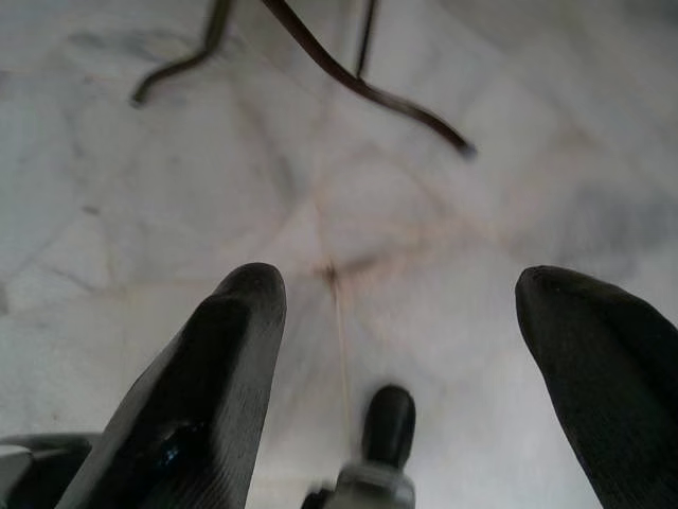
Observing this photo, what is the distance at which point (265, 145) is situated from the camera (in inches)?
32.34

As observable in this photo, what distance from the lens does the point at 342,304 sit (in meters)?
0.71

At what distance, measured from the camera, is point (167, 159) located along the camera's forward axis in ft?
2.75

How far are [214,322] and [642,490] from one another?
0.224 ft

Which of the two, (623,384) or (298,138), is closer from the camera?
(623,384)

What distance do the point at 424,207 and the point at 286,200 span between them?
0.25 meters

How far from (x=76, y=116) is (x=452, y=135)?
0.74 meters

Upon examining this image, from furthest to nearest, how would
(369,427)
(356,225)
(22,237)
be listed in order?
(22,237) > (356,225) > (369,427)

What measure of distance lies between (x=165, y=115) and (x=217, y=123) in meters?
0.11

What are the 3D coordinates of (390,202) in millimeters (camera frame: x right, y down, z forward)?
(88, -84, 747)

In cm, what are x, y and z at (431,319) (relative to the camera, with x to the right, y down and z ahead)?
(14.7, 11.1, 68.9)

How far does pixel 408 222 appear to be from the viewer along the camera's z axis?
73.3cm

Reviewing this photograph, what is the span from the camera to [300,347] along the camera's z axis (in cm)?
70.4

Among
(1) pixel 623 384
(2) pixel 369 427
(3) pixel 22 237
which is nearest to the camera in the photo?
(1) pixel 623 384

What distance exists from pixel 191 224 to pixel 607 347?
811 mm

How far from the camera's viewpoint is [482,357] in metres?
0.67

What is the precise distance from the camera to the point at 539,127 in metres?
0.80

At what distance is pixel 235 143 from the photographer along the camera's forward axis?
83.1cm

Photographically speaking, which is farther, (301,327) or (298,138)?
(298,138)

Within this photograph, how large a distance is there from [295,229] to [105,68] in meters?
0.54

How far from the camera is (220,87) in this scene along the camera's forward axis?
2.797 feet

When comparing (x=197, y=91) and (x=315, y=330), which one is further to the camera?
(x=197, y=91)

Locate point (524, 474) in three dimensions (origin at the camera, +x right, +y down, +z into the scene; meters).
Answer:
(0.267, 0.322, 0.619)
